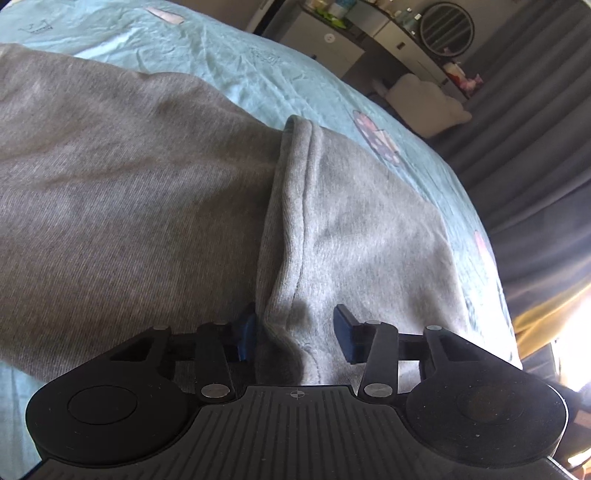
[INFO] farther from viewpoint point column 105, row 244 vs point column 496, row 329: point column 496, row 329
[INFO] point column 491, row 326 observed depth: 0.392 meters
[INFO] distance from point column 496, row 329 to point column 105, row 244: 0.569 meters
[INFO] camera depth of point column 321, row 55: 1.186 meters
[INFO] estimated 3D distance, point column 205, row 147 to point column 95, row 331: 0.153 meters
